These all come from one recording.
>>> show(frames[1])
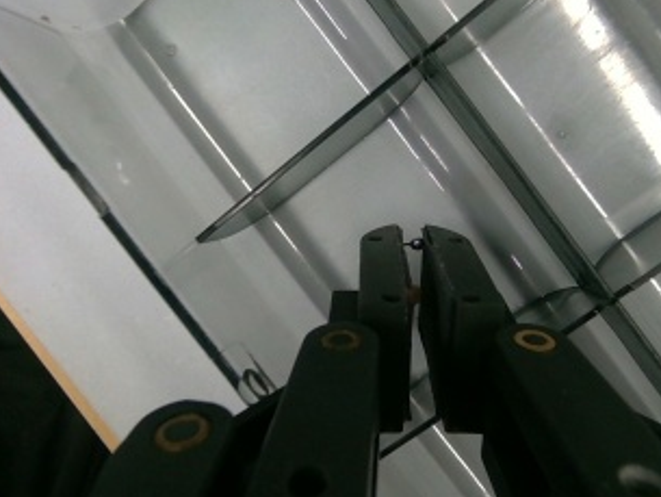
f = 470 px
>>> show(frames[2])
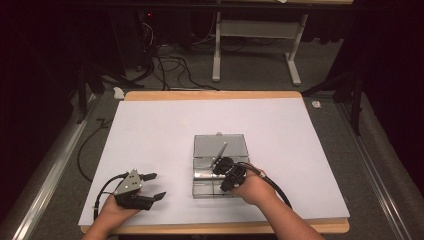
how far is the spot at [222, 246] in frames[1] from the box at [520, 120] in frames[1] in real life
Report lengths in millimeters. approx 79 mm
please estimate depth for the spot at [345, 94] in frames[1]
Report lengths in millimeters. Maybe 112 mm.
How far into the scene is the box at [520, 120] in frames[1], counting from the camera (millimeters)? I'd say 105 mm.
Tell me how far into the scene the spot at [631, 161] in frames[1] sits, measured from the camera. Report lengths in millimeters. Roughly 102 mm.
